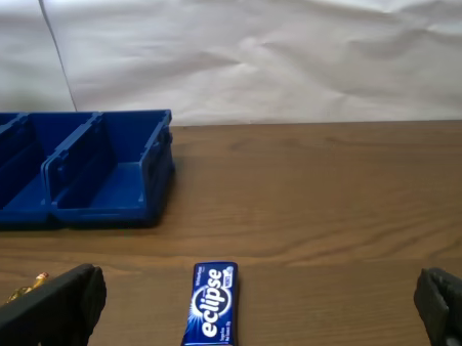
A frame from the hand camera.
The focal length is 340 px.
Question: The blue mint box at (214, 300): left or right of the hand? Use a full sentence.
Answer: In this image, the blue mint box at (214, 300) sits on the gripper's left.

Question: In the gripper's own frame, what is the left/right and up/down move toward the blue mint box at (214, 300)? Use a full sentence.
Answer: The sideways and vertical offset from the gripper's axis to the blue mint box at (214, 300) is 4.1 cm to the left and 14.5 cm down.

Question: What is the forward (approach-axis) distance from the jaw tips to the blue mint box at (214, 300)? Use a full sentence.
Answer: The blue mint box at (214, 300) lies ahead of the gripper tips, along the gripper axis, by 10.7 cm.

